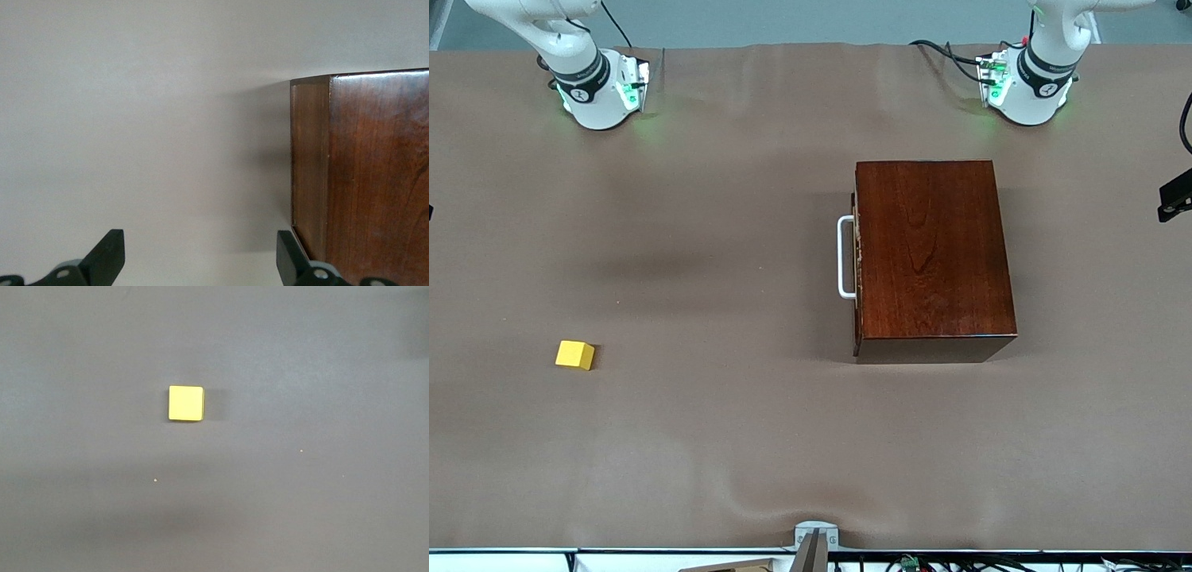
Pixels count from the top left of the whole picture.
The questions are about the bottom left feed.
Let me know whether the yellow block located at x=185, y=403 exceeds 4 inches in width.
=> No.
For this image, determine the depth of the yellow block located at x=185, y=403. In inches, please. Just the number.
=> 20.7
